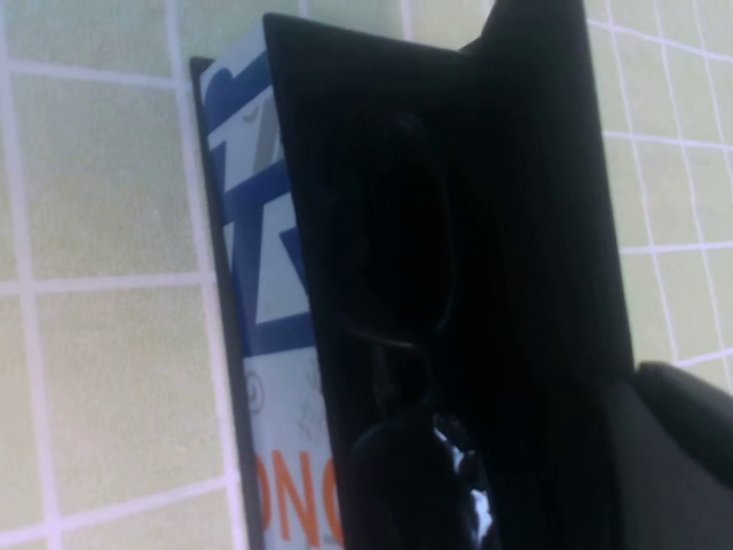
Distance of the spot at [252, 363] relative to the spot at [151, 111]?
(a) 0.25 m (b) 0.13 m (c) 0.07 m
c
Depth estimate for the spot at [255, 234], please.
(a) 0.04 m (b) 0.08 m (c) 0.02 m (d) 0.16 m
d
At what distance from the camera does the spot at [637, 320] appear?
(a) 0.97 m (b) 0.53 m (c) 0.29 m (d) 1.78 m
c
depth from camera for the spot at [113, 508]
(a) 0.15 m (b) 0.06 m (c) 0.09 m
a
